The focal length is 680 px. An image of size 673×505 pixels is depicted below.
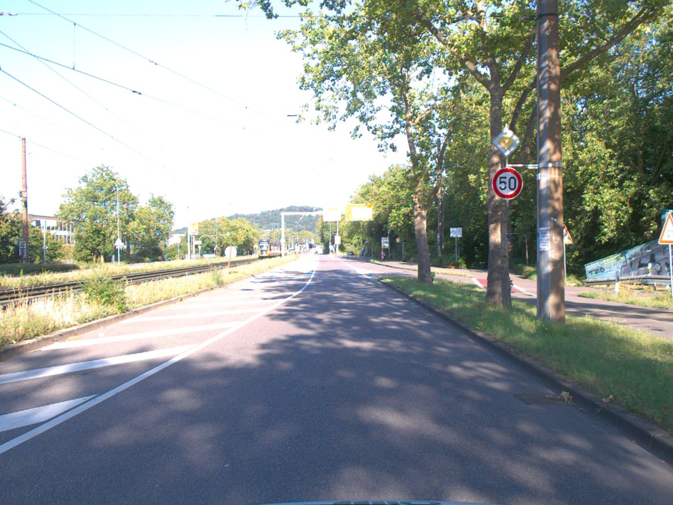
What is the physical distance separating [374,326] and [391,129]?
1679 cm

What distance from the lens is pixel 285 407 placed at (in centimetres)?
679

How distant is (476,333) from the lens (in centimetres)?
1223

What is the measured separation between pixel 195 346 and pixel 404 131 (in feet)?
66.7

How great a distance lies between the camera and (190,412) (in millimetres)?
6542

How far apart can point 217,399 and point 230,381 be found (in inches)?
41.9

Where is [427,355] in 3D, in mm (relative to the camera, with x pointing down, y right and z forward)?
(1480, 1373, 10253)

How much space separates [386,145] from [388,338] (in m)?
18.8

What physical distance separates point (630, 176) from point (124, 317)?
98.1 ft

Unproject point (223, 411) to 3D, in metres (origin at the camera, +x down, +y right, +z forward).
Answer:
(1.45, -1.08, 6.51)

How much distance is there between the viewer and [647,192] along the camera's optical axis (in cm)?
3389

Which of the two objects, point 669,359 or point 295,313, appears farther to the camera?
point 295,313

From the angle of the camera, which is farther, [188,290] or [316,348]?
[188,290]

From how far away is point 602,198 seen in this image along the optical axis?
35.0 metres

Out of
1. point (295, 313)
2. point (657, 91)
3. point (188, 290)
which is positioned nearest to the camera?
point (295, 313)

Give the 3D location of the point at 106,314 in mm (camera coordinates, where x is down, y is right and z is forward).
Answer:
(1213, -4731, 14072)

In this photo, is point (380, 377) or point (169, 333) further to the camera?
point (169, 333)

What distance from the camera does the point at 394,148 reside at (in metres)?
30.1

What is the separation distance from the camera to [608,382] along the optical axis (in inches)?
274

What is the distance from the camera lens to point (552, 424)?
613cm

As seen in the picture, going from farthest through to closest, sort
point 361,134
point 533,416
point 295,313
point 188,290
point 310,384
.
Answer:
point 361,134 > point 188,290 > point 295,313 > point 310,384 > point 533,416

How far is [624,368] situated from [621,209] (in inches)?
1155

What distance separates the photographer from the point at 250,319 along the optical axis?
15.5m
